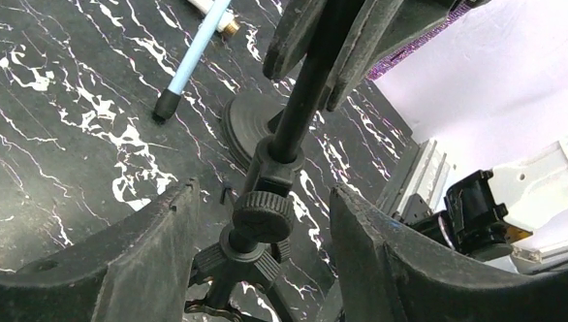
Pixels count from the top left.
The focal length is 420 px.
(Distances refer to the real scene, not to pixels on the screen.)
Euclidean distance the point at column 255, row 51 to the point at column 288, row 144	0.434 meters
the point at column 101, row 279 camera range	0.064 meters
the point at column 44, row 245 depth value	0.279 meters
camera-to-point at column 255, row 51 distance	0.555 meters
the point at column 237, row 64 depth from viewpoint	0.515 meters
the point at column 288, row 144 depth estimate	0.146 meters
